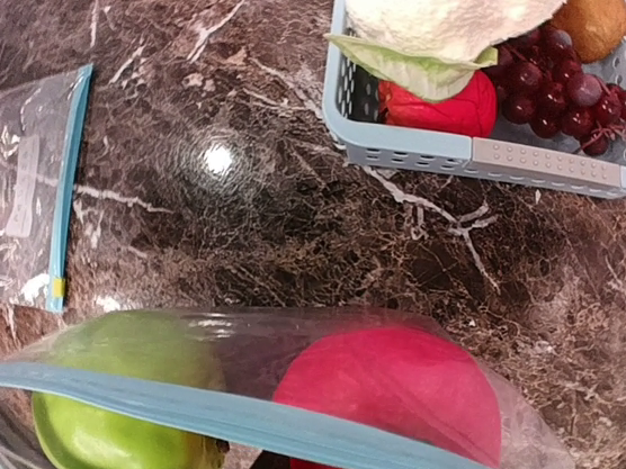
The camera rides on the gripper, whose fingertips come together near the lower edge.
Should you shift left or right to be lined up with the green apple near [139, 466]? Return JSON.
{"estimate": "left"}

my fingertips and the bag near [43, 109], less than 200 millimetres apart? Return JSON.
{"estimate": false}

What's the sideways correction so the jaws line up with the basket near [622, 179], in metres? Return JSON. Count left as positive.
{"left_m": -0.131}

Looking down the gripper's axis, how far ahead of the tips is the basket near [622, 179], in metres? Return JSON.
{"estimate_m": 0.092}

